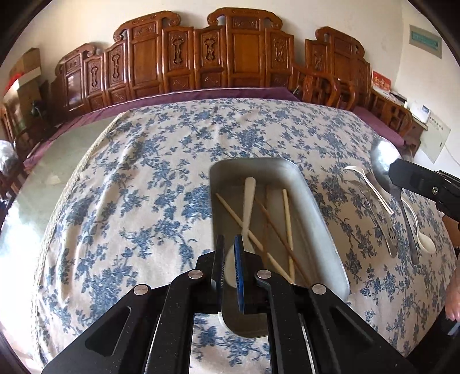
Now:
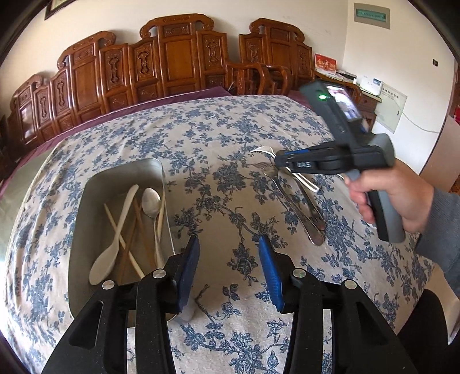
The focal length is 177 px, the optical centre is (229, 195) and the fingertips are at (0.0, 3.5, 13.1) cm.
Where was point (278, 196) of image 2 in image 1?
[369, 213]
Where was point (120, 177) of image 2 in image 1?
[241, 170]
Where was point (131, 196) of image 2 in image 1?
[250, 190]
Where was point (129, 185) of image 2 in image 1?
[243, 178]
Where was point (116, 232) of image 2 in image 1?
[243, 228]
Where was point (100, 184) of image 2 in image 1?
[220, 173]
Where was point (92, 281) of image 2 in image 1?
[229, 281]
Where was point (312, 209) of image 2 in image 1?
[389, 229]
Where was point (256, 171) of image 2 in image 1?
[352, 187]
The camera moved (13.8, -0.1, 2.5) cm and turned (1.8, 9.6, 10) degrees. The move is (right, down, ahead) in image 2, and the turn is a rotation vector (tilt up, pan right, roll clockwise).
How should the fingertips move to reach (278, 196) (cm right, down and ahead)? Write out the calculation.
In image 1: (369, 213)
Lens distortion: too large to triangulate
Estimated depth ≈ 25.8 cm
Right of the camera ≈ 7.3 cm
Down from the camera ≈ 0.0 cm
Offset = (right, down, depth) - fingertips = (7.3, 0.0, 25.8) - (0.0, 3.5, 13.1) = (7.3, -3.5, 12.7) cm
Would the fingertips close on that exact spot? no
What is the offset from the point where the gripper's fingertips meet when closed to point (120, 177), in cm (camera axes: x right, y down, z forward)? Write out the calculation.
In image 1: (241, 170)
Lens distortion: too large to triangulate
Estimated depth ≈ 22.8 cm
Right of the camera ≈ -16.4 cm
Down from the camera ≈ -2.8 cm
Offset = (right, down, depth) - fingertips = (-16.4, -2.8, 22.8) - (0.0, 3.5, 13.1) = (-16.4, -6.3, 9.7) cm
Would the fingertips close on that exact spot? no
